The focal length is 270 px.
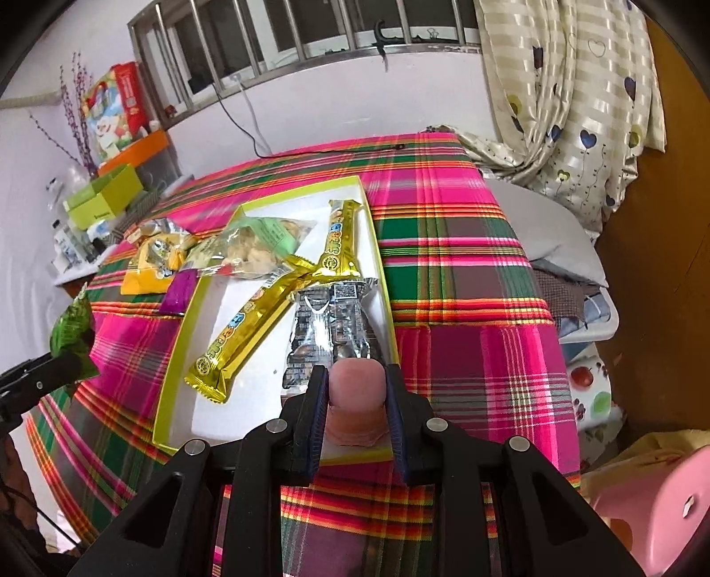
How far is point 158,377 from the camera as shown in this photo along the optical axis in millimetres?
195

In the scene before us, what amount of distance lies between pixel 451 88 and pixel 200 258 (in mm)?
695

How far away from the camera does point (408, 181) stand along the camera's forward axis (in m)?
0.33

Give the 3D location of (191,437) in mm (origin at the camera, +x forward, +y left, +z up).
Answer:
(151, 115, -96)

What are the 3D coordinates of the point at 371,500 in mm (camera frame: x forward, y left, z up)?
(115, -9, -104)

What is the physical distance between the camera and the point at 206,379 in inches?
6.40

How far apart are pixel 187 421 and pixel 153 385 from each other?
0.240 ft

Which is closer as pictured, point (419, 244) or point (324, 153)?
point (419, 244)

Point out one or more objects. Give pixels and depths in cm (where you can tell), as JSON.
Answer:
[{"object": "box", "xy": [372, 250]}, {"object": "pink sausage", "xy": [357, 382], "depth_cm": 11.2}]

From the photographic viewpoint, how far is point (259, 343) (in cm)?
19.4

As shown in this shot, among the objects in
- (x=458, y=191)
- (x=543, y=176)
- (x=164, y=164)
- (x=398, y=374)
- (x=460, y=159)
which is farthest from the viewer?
(x=164, y=164)

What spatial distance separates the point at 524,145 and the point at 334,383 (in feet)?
2.25

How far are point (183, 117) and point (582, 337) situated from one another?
4.309 ft

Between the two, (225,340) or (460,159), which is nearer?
(225,340)

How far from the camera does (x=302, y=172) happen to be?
429 millimetres

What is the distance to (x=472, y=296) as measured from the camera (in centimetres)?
18.9

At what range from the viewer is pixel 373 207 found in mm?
300

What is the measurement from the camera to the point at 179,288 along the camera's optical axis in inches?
8.73
